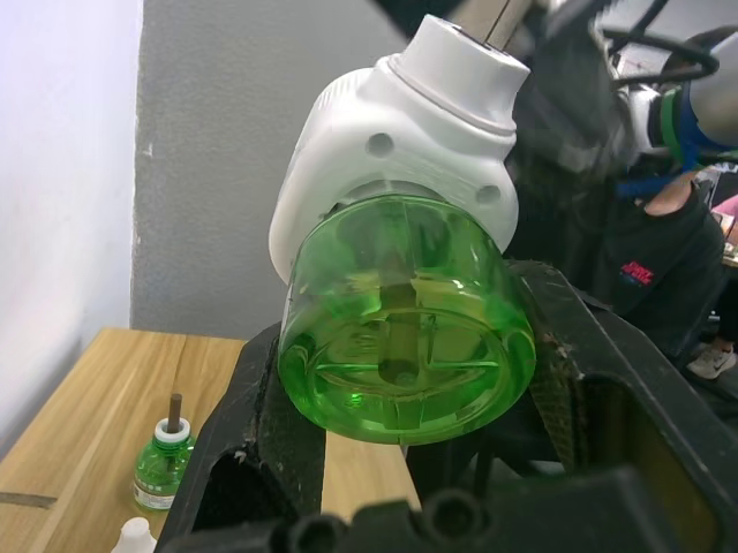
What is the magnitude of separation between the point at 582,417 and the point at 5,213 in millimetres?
401

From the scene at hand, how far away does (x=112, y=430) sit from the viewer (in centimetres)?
32.7

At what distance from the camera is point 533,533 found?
54mm

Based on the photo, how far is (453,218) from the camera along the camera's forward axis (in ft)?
0.27

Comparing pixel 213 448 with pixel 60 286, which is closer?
pixel 213 448

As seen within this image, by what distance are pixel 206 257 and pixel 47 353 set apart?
25.7cm

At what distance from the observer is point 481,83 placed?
8.5 cm

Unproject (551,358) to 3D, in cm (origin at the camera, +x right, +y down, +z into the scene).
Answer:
(2.8, 1.2, 6.9)

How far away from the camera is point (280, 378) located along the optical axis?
7.4cm

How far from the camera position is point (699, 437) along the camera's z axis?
0.06 m

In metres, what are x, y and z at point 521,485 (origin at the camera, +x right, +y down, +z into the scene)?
(0.020, 0.027, 0.060)

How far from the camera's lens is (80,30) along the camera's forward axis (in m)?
0.40

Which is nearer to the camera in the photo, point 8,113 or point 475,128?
point 475,128

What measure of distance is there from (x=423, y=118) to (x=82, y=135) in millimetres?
456

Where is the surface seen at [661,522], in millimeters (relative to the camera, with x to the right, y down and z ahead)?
(34, 29, 53)

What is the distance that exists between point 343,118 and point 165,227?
1.892ft

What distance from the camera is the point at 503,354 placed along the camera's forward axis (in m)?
0.07

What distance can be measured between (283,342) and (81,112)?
46.3 cm

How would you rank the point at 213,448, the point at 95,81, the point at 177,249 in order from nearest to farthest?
the point at 213,448 < the point at 95,81 < the point at 177,249

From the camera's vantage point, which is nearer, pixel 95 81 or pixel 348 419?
pixel 348 419

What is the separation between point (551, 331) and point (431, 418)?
29 mm

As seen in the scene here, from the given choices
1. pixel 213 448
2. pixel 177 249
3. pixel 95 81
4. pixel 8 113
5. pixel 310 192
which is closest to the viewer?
pixel 213 448

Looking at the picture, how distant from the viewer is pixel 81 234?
0.45 metres
